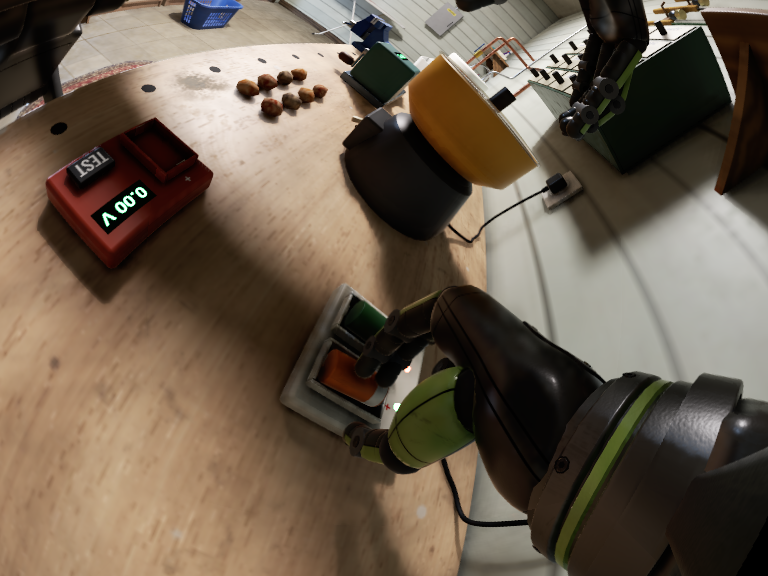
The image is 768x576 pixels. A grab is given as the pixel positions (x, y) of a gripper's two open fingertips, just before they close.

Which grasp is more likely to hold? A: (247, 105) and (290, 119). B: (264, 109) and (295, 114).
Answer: A

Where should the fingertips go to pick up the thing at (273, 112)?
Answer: [[252, 107], [285, 113]]

